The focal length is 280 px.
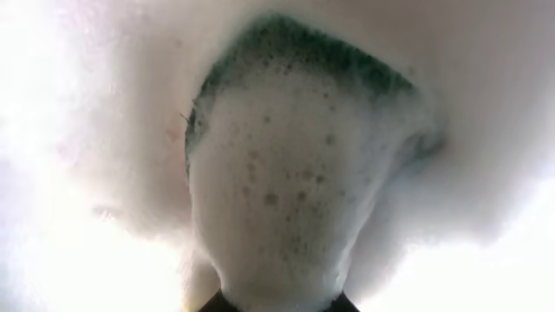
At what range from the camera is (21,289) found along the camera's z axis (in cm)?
10.7

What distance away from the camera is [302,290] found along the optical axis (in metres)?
0.07

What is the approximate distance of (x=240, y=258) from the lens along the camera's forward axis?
74mm

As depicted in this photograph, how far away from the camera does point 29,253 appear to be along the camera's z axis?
10.0 centimetres

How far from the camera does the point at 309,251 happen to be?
7.5 cm

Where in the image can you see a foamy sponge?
(286, 199)

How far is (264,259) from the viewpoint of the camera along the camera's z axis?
7.3 centimetres
